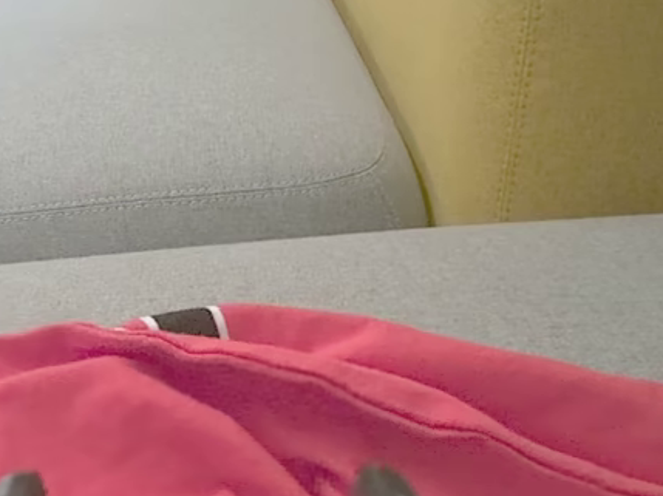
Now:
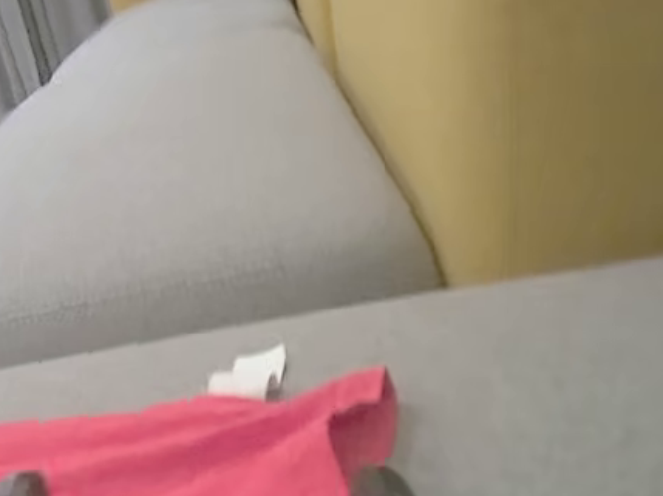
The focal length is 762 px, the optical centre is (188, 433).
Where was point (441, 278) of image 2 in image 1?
[428, 218]
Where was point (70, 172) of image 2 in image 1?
[50, 66]
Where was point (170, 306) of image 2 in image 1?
[150, 220]
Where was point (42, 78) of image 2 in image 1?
out of view
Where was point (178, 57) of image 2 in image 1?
out of view
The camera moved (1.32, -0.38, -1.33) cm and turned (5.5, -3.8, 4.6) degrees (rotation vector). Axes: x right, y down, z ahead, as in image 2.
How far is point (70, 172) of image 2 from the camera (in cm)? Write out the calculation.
In image 1: (50, 66)
Lens distortion: small
Without the rotation = (50, 66) rotated by (-5.5, 3.8, -4.6) degrees = (81, 165)
Disparity in x = 81 - 70 = 11 px
Pixels from centre = 81 - 188 = -107 px
Depth = (focal length × move right - pixels from centre × move ahead) / disparity = (762 × 1.32 - (-107) × (-1.33)) / 11 = (1005.84 - 142.31) / 11 = 863.53 / 11 = 78.5 cm
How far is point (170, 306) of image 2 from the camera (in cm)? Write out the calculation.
In image 1: (150, 220)
Lens distortion: small
Without the rotation = (150, 220) rotated by (-5.5, 3.8, -4.6) degrees = (187, 299)
Disparity in x = 187 - 170 = 17 px
Pixels from centre = 187 - 188 = -1 px
Depth = (focal length × move right - pixels from centre × move ahead) / disparity = (762 × 1.32 - (-1) × (-1.33)) / 17 = (1005.84 - 1.33) / 17 = 1004.51 / 17 = 59.1 cm
